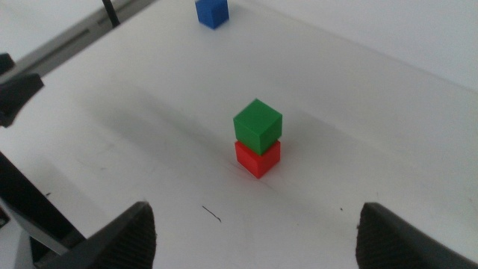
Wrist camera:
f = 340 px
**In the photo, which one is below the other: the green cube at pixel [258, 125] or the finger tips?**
The finger tips.

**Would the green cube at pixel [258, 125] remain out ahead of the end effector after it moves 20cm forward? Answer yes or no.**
Yes.

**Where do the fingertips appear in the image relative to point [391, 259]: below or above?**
Above.

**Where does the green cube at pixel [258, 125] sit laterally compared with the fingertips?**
Right by 0.8in.

